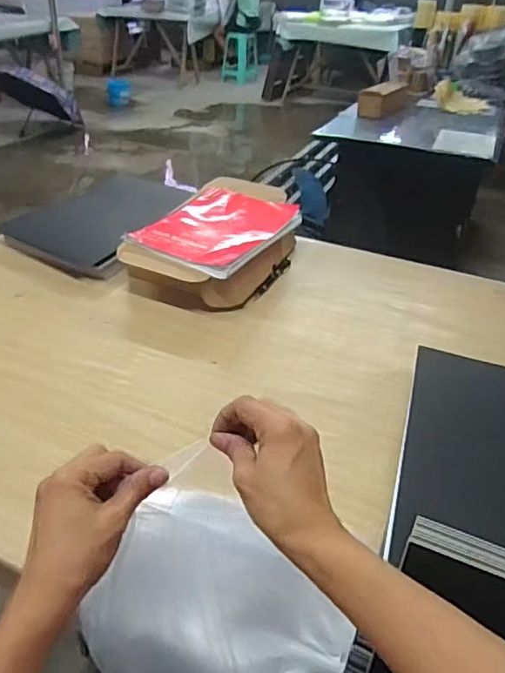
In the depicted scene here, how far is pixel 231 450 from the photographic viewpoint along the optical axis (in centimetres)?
41.2

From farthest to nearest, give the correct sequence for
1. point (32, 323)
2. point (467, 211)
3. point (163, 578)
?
1. point (467, 211)
2. point (32, 323)
3. point (163, 578)

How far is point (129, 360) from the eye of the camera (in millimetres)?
786

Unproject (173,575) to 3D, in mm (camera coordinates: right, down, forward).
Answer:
(-62, 185, 423)

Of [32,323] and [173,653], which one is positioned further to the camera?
[32,323]

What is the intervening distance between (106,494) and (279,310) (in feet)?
1.91

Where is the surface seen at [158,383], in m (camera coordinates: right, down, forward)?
(-0.134, 0.067, 0.760)

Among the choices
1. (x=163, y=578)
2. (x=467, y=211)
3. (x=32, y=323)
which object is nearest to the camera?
(x=163, y=578)

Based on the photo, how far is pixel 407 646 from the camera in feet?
0.99

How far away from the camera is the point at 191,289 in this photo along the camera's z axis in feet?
2.88

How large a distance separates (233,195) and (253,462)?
0.86 m

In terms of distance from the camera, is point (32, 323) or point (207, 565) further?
point (32, 323)

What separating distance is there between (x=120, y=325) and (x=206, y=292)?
0.15 meters

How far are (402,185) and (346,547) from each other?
8.100 ft

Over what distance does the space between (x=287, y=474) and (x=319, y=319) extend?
57.8 cm

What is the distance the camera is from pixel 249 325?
35.17 inches

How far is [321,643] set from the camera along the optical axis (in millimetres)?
483

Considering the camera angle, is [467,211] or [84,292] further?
[467,211]

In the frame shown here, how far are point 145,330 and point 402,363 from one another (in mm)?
407

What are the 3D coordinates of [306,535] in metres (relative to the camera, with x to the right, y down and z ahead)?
(0.033, 0.124, 0.343)

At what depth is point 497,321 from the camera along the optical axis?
927mm

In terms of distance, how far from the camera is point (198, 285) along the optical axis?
875 mm

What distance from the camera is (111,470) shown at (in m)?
0.39
